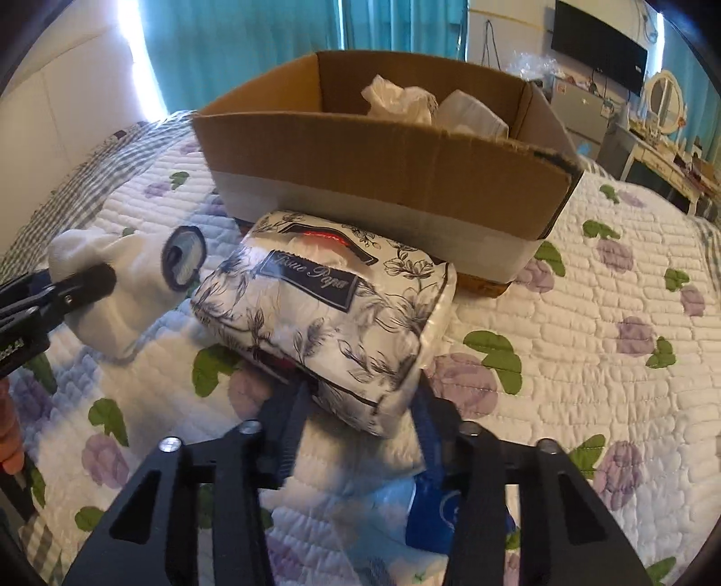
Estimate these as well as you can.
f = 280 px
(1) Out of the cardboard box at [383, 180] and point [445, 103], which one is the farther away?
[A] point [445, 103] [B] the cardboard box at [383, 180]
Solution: A
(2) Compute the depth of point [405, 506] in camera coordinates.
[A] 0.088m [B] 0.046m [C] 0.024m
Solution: A
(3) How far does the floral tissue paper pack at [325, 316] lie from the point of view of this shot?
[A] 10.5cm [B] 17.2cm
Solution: A
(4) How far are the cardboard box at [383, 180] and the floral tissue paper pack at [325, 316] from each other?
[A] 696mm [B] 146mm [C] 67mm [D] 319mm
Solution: C
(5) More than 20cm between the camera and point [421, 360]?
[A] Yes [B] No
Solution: B
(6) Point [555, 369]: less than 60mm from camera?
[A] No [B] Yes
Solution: A
